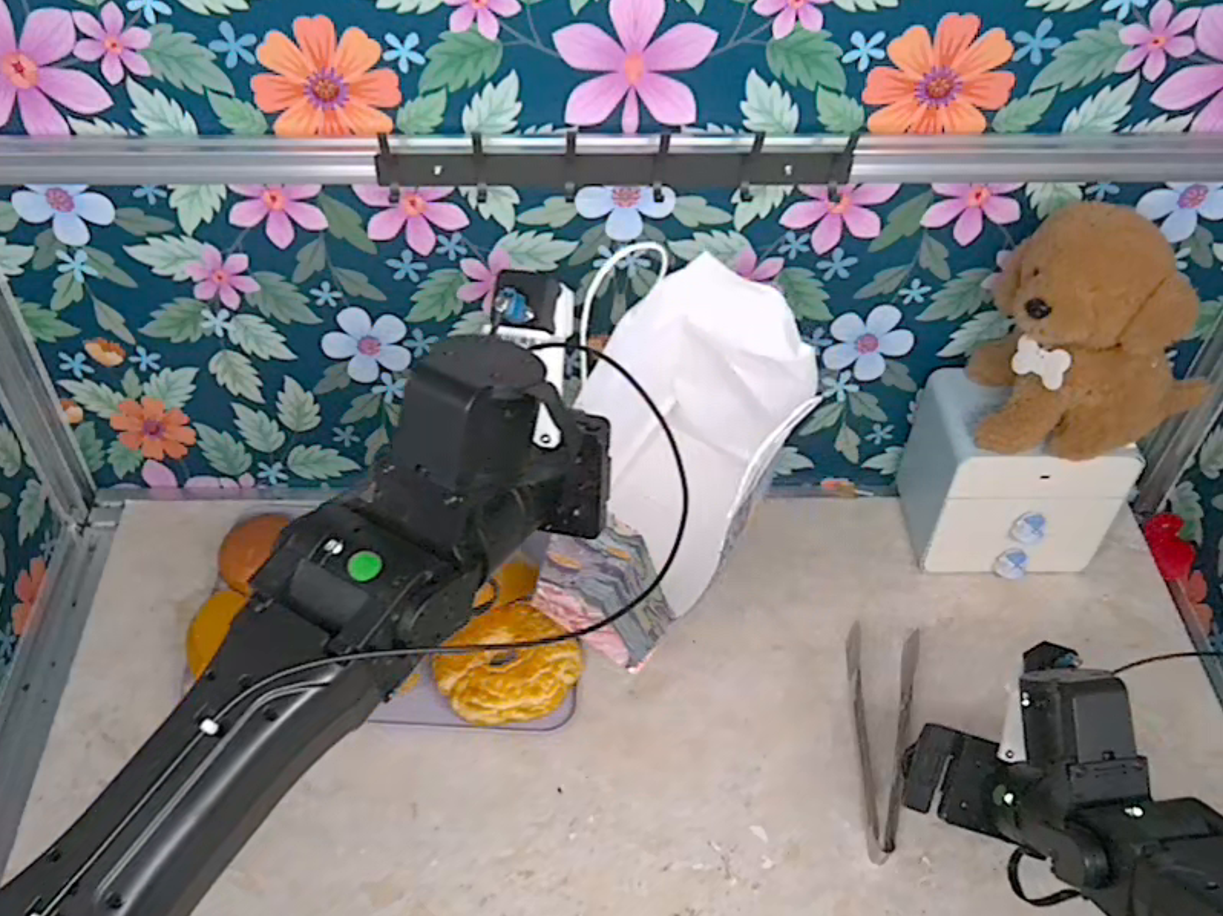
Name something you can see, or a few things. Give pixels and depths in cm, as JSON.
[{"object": "white drawer cabinet", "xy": [972, 509], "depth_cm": 108.5}, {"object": "brown plush dog", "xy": [1098, 336], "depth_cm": 93.1}, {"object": "red strawberry toy", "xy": [1165, 543], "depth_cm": 119.9}]
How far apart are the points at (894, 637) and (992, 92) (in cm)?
49.1
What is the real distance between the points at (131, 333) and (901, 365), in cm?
77.3
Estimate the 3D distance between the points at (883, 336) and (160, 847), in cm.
90.3
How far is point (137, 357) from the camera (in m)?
1.133
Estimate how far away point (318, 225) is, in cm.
102.4
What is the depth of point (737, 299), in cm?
75.0
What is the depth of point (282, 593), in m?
0.498
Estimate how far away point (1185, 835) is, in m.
0.623
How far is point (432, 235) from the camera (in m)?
1.030
